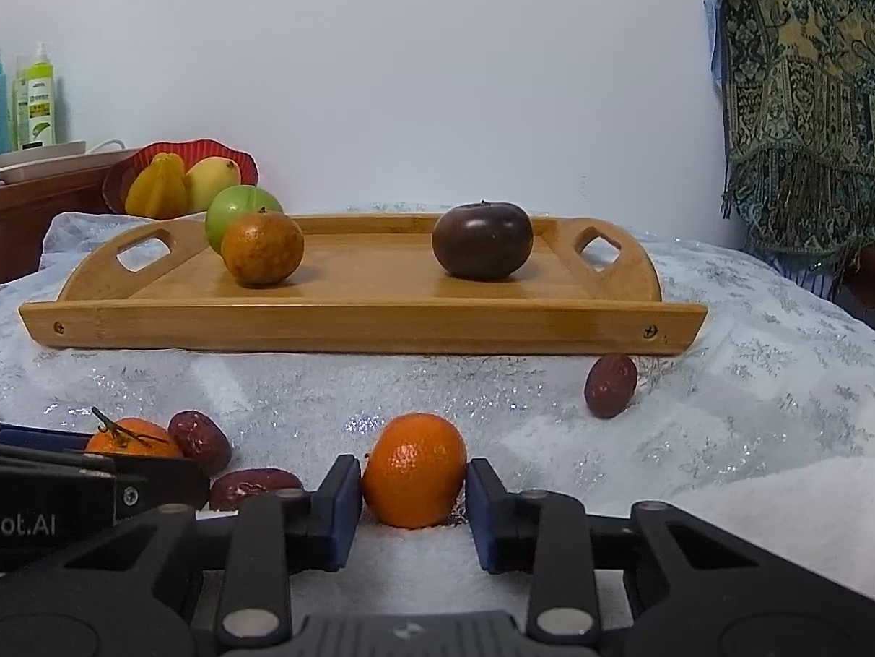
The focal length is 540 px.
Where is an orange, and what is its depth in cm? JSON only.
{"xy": [414, 473], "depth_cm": 13.2}
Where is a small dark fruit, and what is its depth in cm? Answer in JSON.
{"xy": [611, 384], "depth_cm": 20.9}
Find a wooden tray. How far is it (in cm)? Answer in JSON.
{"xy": [346, 300], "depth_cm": 25.6}
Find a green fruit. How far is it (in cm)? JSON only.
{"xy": [234, 202], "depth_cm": 36.5}
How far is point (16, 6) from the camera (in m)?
0.70
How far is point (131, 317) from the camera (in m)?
0.26
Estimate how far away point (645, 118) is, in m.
0.71
